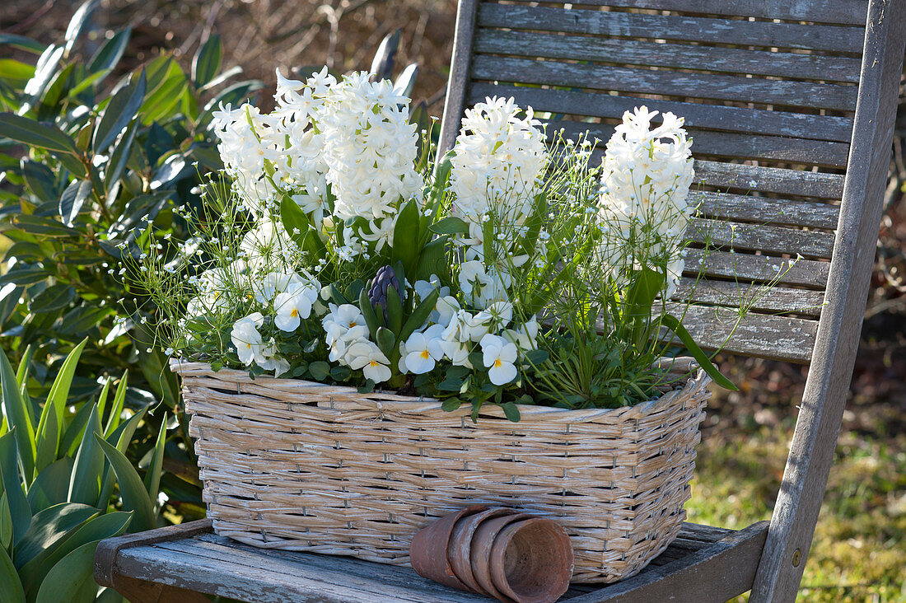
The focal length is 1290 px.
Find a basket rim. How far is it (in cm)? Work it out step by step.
Position in the image: (431, 405)
Edge pixels: (170, 366), (698, 390)
Size in pixels = √((698 − 170)² + (390 − 366)²) = 529 px
Physical size ≈ 43.3 cm
Distance = focal length × physical size ÷ size in pixels = 1290 × 43.3 ÷ 529 = 105.6 cm
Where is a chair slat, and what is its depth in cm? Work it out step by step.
Position in the image: (669, 56)
Edge pixels: (476, 39), (856, 70)
Size in pixels = √((856 − 476)² + (70 − 39)²) = 381 px
Physical size ≈ 40.8 cm
Distance = focal length × physical size ÷ size in pixels = 1290 × 40.8 ÷ 381 = 138.1 cm
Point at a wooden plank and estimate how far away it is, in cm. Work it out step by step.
Position in the image: (674, 106)
Edge pixels: (470, 90), (851, 131)
Size in pixels = √((851 − 470)² + (131 − 90)²) = 383 px
Physical size ≈ 40.2 cm
Distance = focal length × physical size ÷ size in pixels = 1290 × 40.2 ÷ 383 = 135.4 cm
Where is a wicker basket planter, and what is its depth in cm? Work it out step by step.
Position in the image: (437, 468)
Edge pixels: (198, 453), (688, 483)
Size in pixels = √((688 − 198)² + (483 − 453)²) = 491 px
Physical size ≈ 41.0 cm
Distance = focal length × physical size ÷ size in pixels = 1290 × 41.0 ÷ 491 = 107.7 cm
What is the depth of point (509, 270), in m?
1.026
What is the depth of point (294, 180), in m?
1.096
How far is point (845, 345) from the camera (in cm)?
122.3
